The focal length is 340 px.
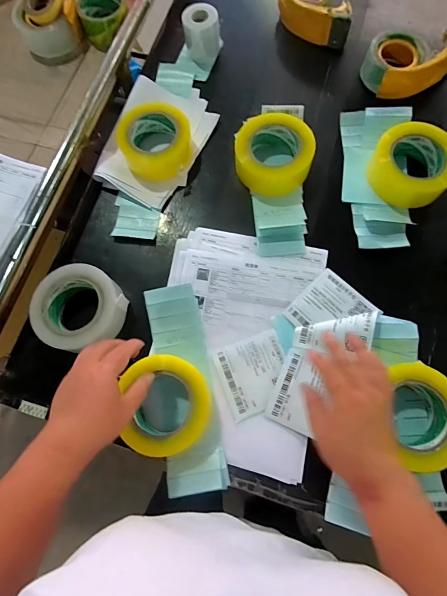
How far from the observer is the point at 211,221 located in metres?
0.56

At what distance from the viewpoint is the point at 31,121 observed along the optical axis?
23.03 inches

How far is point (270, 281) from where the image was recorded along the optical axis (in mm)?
523

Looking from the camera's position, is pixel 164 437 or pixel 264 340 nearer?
pixel 164 437

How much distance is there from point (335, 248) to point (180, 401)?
1.081 feet

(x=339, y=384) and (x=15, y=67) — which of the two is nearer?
(x=339, y=384)

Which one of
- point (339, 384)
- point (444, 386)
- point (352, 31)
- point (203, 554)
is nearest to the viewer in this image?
point (203, 554)

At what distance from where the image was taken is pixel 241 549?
0.879 ft

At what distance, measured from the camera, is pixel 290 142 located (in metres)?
0.57

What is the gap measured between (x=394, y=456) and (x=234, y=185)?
448 millimetres

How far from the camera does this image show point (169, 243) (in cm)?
55.0

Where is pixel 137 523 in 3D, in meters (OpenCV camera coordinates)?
(-0.069, 0.179, 0.273)

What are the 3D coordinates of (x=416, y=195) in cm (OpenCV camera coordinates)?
(30.5, -16.2, 54.5)

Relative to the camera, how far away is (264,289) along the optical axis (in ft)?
1.71

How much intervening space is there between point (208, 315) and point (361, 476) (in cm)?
27.9

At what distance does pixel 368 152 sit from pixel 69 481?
2.035ft

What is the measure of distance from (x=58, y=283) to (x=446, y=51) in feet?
2.36

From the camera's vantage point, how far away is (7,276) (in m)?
0.47

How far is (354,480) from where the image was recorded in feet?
1.11

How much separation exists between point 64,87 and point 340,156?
0.50 meters

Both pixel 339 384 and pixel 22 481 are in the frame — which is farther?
pixel 339 384

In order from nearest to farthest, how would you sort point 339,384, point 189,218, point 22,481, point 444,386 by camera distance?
point 22,481 → point 339,384 → point 444,386 → point 189,218

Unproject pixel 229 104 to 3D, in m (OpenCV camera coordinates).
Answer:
(0.012, -0.352, 0.622)
